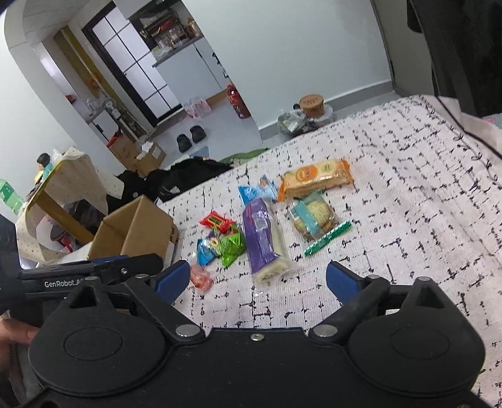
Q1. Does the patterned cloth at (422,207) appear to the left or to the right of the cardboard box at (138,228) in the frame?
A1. Right

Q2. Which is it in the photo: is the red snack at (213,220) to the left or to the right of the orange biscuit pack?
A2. Left

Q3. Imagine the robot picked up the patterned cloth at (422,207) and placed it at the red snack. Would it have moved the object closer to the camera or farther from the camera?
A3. Farther

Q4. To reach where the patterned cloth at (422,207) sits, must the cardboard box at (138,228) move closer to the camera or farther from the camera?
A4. Closer

